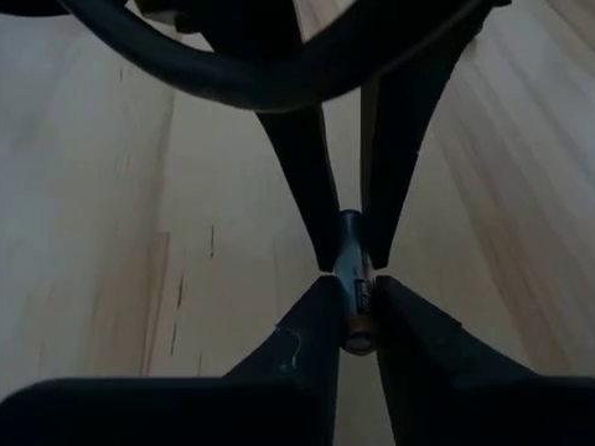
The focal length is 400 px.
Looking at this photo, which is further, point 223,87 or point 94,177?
point 94,177

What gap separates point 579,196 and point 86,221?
0.188m

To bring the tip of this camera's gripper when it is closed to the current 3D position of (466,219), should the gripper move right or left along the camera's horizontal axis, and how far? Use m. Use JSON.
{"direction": "right", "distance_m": 0.046}

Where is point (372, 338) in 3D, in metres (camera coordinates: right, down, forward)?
(0.017, 0.026, 0.091)

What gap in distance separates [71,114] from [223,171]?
0.096 metres

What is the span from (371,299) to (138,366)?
0.076 meters

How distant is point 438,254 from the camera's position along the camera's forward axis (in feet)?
0.443

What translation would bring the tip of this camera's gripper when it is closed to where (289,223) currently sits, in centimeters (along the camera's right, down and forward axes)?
(-1.8, -1.9, 4.1)

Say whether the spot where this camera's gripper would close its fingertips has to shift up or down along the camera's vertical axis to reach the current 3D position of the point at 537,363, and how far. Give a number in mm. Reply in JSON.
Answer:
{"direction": "down", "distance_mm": 21}

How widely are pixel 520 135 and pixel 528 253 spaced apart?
59 millimetres

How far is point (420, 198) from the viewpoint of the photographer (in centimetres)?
15.0

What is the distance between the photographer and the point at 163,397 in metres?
0.035

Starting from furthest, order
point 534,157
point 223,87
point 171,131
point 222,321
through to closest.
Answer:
point 171,131, point 534,157, point 222,321, point 223,87

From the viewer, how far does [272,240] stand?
0.480 ft

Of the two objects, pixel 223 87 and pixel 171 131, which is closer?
pixel 223 87

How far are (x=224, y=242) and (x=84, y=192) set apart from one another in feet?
0.228

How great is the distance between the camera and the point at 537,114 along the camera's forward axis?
17.0cm

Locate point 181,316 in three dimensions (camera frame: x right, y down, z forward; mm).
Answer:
(-38, 30, 132)

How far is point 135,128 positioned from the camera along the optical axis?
0.193 meters

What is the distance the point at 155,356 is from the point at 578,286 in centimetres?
13.4

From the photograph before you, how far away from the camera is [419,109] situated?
87 millimetres

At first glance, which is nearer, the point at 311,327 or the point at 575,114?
the point at 311,327

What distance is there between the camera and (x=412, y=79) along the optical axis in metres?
0.084

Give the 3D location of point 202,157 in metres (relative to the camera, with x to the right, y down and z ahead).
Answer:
(-0.041, -0.028, 0.176)

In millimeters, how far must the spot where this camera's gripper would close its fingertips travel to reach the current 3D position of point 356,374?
25

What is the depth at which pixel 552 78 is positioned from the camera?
0.603 feet

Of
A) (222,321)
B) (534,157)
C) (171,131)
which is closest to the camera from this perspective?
(222,321)
